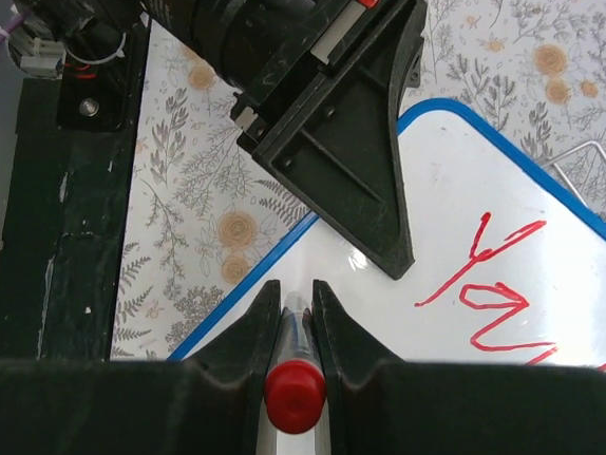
1. Pixel column 174, row 284 is how far from the camera? [cm] Leave out the unit.
41.5
2. Length of the straight line joining pixel column 379, row 309 and pixel column 174, row 284? [cm] Leave out the unit.
27.1
3. Depth-wise, which is further back, pixel column 478, row 353 or pixel column 462, row 42?
pixel column 462, row 42
